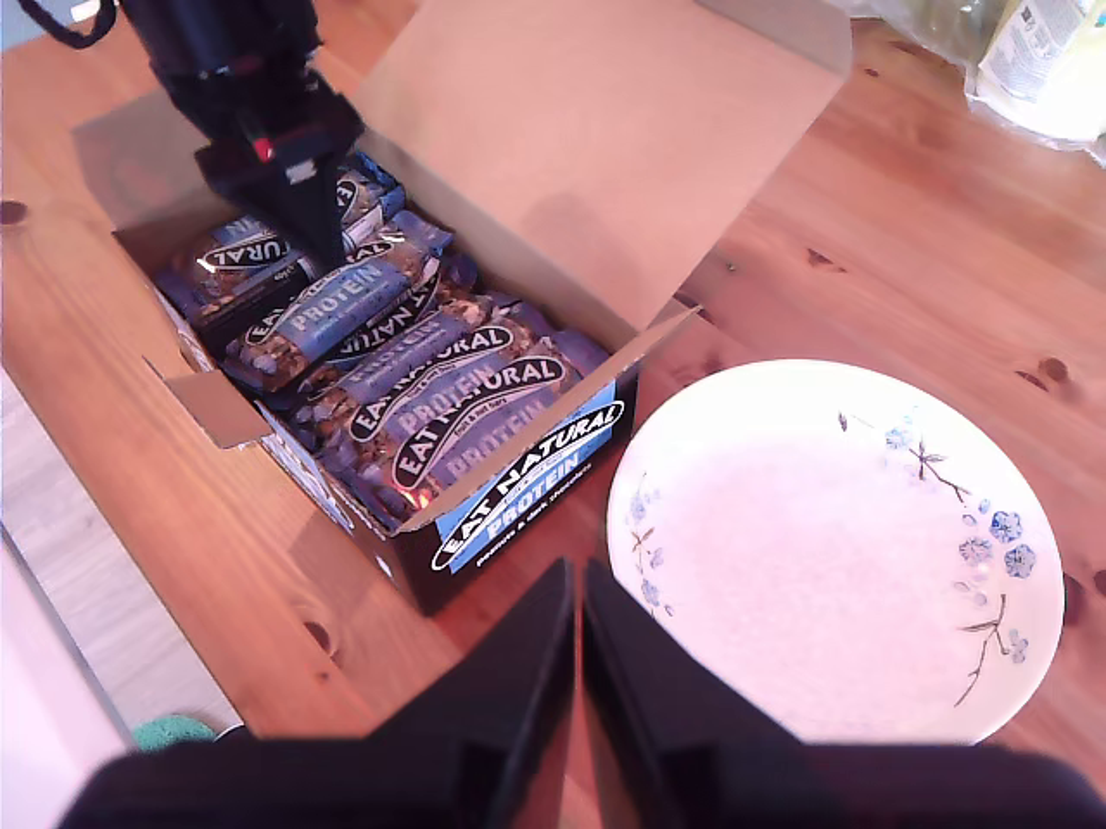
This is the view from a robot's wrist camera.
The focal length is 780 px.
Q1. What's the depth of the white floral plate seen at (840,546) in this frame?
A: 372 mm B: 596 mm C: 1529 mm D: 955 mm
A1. A

